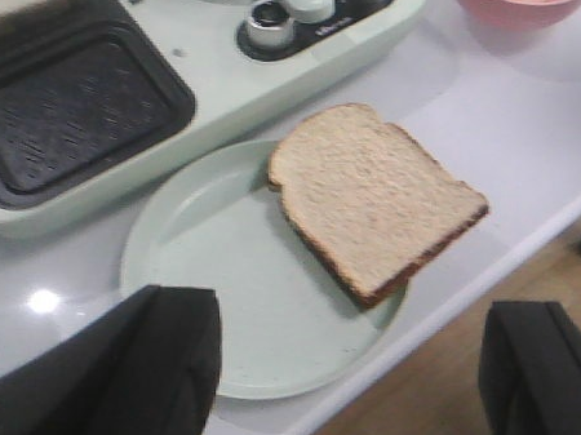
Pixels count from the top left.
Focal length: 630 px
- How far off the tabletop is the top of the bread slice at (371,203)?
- About 36 mm
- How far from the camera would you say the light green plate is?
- About 398 mm
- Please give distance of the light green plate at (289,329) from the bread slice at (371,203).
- About 97 mm
